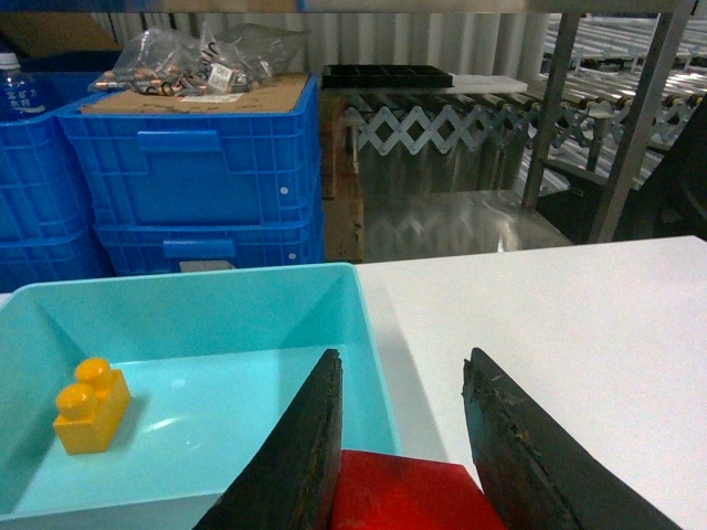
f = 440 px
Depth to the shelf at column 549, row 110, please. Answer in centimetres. 130.7
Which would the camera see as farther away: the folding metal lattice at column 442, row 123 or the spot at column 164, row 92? folding metal lattice at column 442, row 123
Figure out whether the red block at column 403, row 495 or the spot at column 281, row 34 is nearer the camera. red block at column 403, row 495
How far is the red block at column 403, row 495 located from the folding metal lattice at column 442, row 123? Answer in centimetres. 158.9
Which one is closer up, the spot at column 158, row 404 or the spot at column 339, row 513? spot at column 339, row 513
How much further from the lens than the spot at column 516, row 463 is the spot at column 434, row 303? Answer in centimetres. 49.2
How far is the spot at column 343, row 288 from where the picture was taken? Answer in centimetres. 45.3
